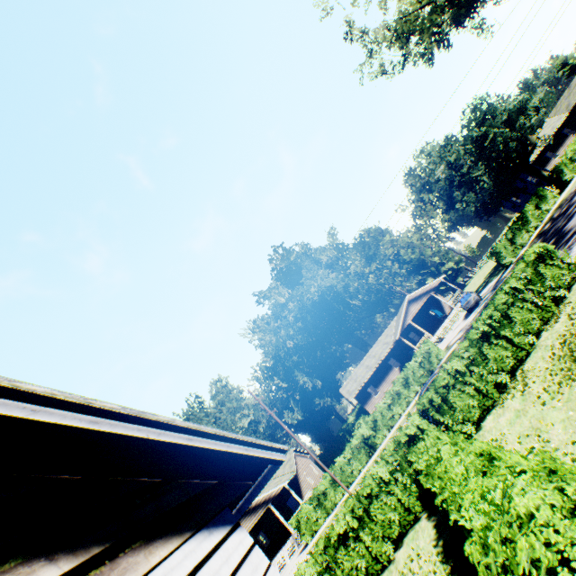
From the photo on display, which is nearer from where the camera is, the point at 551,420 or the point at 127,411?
the point at 127,411

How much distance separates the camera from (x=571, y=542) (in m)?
2.36

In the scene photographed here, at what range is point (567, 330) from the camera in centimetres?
926

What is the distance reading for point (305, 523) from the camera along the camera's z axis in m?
25.0

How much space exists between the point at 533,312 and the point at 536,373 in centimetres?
308

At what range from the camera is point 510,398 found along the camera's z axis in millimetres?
10180

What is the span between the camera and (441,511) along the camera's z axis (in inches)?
366

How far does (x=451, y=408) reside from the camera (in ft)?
36.8

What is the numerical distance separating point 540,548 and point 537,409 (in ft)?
26.6

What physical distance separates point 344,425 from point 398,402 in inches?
1227

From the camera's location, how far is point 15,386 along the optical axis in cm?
178

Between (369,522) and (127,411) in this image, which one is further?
(369,522)

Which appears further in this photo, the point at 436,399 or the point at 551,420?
the point at 436,399

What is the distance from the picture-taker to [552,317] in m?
11.4

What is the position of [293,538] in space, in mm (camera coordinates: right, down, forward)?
(579, 24790, 28484)

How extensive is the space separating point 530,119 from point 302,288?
4532cm

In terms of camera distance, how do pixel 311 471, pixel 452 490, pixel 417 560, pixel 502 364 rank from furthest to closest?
1. pixel 311 471
2. pixel 502 364
3. pixel 417 560
4. pixel 452 490

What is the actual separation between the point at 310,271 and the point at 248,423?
3986 cm

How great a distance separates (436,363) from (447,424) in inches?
716

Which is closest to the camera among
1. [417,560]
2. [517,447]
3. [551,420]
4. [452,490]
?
[452,490]

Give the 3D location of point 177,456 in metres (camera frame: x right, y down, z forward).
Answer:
(-1.14, 1.74, 2.97)

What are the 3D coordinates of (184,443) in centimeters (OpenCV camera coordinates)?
(-99, 149, 276)

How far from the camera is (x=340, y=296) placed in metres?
55.5
